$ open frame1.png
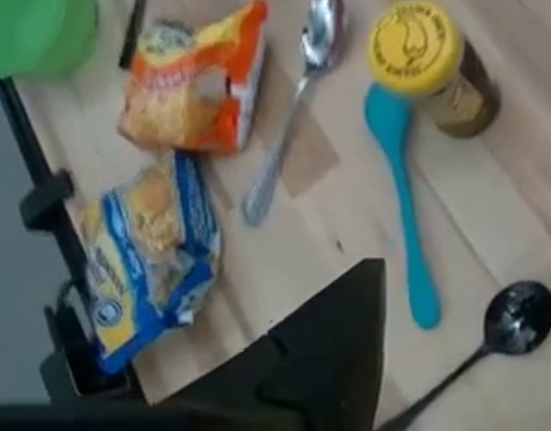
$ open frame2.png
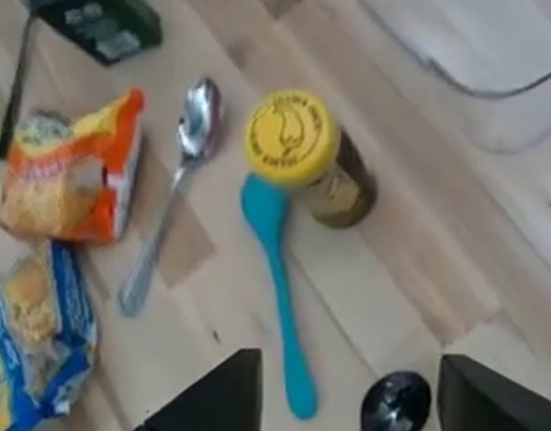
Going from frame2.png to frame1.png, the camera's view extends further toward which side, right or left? left
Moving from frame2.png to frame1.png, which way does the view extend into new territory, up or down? down
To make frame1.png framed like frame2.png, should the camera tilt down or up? up
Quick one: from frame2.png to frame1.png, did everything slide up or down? up
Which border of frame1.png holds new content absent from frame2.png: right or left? left
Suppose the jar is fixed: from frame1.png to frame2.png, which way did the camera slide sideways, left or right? right
